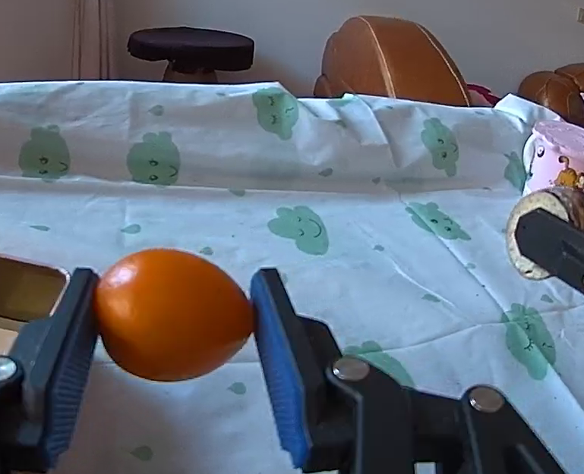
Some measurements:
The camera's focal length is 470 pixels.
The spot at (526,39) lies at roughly 2332 mm from the camera.
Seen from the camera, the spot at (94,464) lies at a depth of 158 mm.
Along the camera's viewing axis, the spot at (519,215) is 169 mm out.
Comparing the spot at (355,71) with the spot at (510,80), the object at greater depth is the spot at (510,80).
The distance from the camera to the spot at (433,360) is 246 mm.
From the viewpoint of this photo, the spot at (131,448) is 170 mm away.
